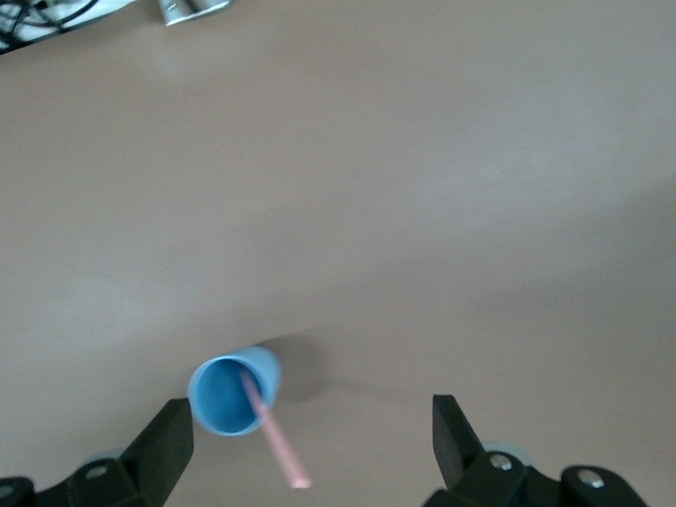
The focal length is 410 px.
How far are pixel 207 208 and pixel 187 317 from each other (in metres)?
0.136

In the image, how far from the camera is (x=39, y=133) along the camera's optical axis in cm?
51.0

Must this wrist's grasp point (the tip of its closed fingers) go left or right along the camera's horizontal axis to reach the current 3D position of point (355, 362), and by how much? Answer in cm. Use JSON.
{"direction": "right", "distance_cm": 2.8}

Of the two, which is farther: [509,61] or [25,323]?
[25,323]

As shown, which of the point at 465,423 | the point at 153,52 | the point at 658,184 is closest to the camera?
the point at 465,423

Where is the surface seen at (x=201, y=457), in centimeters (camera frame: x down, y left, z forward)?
(24.9, 17.1, 49.8)

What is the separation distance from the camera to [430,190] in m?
0.485

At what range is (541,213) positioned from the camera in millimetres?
478

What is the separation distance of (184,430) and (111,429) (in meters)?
0.459

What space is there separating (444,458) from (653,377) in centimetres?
47.8

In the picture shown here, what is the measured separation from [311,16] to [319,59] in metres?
0.054

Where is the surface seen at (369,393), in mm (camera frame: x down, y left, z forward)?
(166, -34, 489)

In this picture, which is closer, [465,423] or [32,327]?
[465,423]

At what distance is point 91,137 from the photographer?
0.506 m

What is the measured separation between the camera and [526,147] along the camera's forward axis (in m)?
0.479

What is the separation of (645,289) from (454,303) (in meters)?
0.222

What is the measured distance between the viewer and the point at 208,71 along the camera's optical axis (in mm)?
498

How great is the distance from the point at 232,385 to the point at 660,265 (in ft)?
1.682

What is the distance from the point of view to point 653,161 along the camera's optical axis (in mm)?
471

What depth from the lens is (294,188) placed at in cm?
49.3

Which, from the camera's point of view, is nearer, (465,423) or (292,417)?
(465,423)

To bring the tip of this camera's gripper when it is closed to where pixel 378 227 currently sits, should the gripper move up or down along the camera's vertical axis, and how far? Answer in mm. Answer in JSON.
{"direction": "up", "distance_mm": 93}

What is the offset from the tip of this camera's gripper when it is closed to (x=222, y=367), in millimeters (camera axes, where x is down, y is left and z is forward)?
(65, 121, 290)

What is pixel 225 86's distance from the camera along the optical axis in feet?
1.630

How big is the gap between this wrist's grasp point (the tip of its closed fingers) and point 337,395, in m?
0.345

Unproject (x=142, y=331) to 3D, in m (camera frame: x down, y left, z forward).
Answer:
(0.094, 0.246, 0.503)

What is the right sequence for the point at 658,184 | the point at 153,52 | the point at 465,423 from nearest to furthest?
the point at 465,423 → the point at 658,184 → the point at 153,52
